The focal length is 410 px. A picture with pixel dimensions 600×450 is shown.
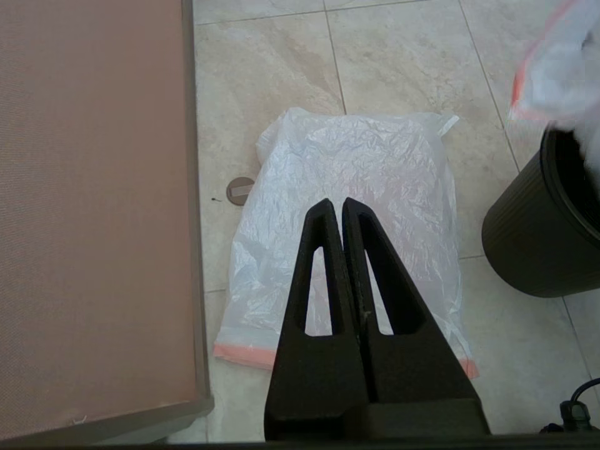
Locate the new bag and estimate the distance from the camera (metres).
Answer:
(343, 162), 0.668 metres

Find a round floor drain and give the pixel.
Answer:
[240,191]

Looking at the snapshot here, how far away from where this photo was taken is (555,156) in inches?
17.66

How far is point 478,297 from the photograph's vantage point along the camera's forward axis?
683 mm

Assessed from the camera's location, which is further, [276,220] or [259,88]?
[259,88]

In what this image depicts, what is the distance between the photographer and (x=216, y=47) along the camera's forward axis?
892 millimetres

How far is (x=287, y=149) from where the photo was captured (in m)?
0.667

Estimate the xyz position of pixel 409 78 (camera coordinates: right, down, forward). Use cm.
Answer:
(22.9, -30.7, 85.1)

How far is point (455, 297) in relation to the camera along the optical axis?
1.941 feet

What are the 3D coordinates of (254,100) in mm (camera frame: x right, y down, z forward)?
(-94, -253, 835)

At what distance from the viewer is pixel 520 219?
552 millimetres

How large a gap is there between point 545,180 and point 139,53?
544 millimetres

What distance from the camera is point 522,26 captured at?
2.944ft

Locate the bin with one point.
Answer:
(530, 230)

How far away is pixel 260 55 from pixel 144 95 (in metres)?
0.393

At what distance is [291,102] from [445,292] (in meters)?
0.482

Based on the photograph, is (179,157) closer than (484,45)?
Yes

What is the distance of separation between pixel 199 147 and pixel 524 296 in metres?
0.641

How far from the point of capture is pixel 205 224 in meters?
0.714
